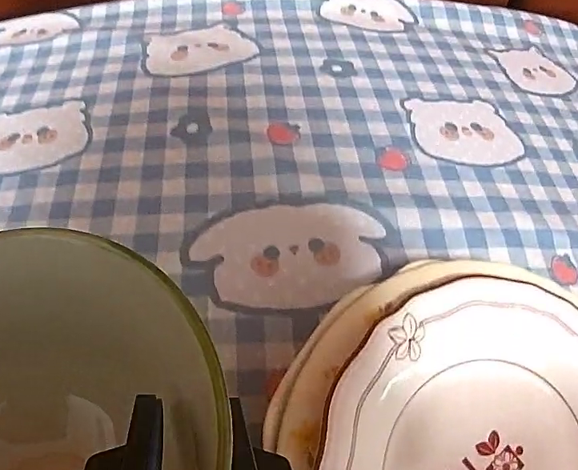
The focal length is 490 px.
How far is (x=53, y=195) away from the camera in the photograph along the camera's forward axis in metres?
0.30

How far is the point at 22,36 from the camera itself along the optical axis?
42.3 centimetres

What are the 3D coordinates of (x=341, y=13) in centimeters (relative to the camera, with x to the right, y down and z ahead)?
(6.1, -22.3, 46.3)

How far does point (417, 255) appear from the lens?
29.1 cm

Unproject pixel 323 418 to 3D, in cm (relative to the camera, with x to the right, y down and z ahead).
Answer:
(1.5, 7.1, 18.5)

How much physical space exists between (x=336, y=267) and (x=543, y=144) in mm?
234

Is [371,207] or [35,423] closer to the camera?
[35,423]

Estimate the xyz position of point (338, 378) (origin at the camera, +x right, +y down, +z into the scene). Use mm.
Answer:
(20, 55, 187)

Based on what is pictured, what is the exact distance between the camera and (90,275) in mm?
118

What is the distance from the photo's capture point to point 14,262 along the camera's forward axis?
11.9 cm

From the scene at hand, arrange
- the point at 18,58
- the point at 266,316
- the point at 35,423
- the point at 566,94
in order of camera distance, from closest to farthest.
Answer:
the point at 35,423
the point at 266,316
the point at 18,58
the point at 566,94

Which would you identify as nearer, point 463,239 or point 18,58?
point 463,239

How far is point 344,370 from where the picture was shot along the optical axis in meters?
0.19

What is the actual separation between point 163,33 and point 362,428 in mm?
382

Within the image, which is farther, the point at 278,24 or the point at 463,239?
the point at 278,24

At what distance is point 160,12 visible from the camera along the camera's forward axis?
1.463 feet

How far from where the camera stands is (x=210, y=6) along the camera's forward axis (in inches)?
17.82

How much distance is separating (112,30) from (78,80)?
0.258 feet

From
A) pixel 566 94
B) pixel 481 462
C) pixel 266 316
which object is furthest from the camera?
pixel 566 94

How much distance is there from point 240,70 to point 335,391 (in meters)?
0.29

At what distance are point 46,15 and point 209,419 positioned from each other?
1.643ft

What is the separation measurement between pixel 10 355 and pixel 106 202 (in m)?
0.18

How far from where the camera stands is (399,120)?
367 mm
